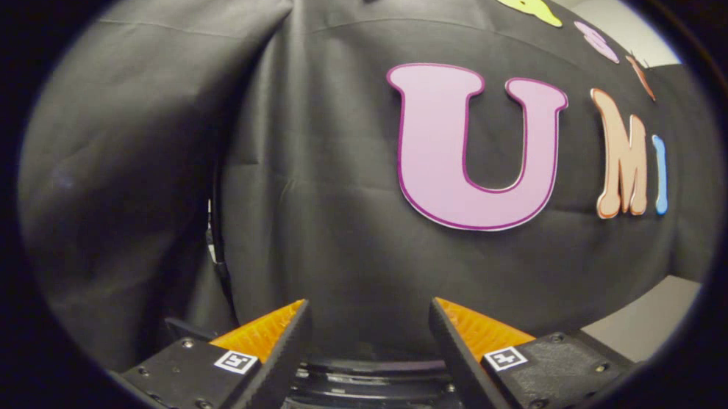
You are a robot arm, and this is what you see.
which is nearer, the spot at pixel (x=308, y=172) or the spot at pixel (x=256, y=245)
the spot at pixel (x=256, y=245)

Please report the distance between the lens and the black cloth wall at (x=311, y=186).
~37.3 centimetres

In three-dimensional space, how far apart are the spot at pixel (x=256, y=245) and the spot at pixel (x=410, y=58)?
~41.4 centimetres

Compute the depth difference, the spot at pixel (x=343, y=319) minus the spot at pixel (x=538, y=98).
~10.7 centimetres

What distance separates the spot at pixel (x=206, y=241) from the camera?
~31.9 centimetres

